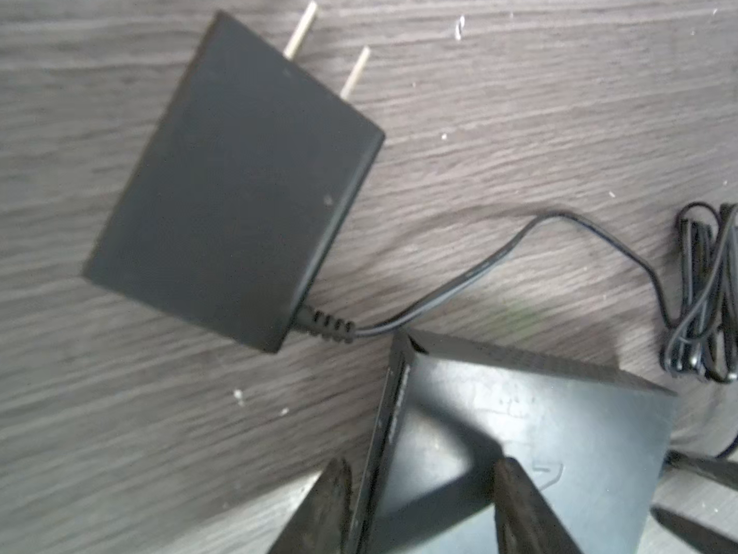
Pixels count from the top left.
Input: How much should the end effector move right or left, up or down, and forward or back to get to the black power adapter at (259,154)? Answer in a sentence.
Output: In the tool frame, the black power adapter at (259,154) is offset from the fingertips by 1.1 inches to the left, 3.1 inches up and 0.2 inches forward.
